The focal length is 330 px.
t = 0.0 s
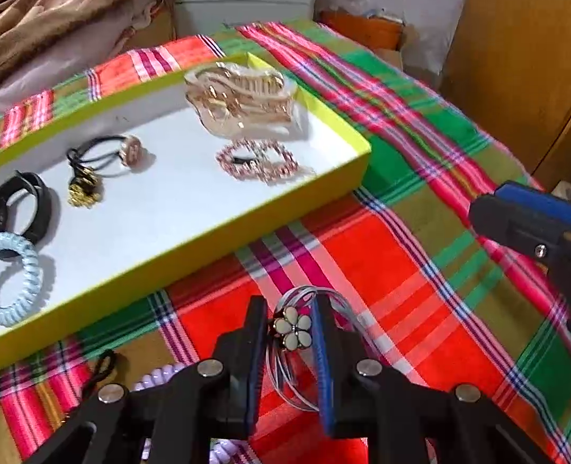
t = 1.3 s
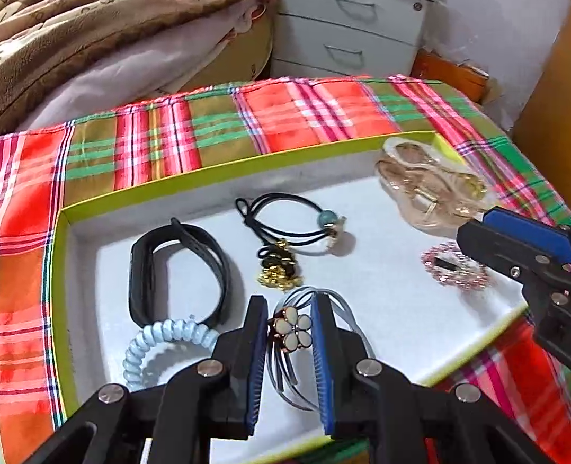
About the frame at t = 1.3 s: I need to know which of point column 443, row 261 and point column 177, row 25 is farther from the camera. point column 177, row 25
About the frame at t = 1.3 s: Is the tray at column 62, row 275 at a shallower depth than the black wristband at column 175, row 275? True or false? true
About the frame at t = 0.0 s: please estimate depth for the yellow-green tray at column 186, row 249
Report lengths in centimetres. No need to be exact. 14
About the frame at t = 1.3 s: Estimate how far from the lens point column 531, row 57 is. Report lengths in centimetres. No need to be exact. 89
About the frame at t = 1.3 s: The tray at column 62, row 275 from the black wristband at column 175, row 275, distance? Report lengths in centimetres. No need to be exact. 7
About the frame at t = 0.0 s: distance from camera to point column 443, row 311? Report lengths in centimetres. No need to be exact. 16
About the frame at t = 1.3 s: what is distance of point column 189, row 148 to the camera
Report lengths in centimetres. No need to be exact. 23
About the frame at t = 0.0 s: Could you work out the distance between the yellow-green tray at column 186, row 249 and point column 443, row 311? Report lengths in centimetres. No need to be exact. 14
